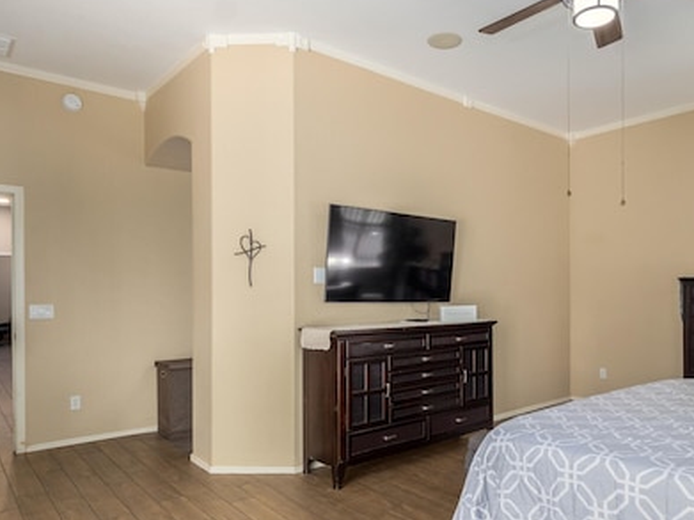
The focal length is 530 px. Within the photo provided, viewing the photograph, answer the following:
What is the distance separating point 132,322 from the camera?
505 centimetres

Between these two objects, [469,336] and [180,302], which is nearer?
[469,336]

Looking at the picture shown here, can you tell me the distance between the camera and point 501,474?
1.89 meters

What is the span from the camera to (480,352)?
13.7 feet

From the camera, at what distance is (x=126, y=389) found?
4953 mm

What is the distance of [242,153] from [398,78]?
1491 millimetres

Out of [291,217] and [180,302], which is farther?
[180,302]

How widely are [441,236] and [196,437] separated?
98.6 inches

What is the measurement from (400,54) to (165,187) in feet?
8.34

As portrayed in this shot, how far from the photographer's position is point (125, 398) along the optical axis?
493cm

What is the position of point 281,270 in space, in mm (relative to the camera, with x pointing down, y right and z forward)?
(85, -443, 3856)

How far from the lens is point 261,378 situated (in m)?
3.83

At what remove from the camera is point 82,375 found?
15.6ft

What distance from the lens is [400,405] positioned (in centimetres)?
367

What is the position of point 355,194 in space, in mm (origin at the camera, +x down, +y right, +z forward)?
(-500, 91, 4186)

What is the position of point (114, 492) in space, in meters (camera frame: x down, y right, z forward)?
(1.49, -1.45, 3.50)

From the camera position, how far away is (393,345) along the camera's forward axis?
365cm

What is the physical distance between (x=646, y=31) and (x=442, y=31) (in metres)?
1.42

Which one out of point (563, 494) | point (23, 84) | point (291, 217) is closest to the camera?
point (563, 494)

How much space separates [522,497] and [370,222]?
2582 mm

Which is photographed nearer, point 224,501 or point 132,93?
point 224,501

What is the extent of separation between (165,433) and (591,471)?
4.00 meters

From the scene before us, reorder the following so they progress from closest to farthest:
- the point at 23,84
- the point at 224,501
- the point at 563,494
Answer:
the point at 563,494, the point at 224,501, the point at 23,84
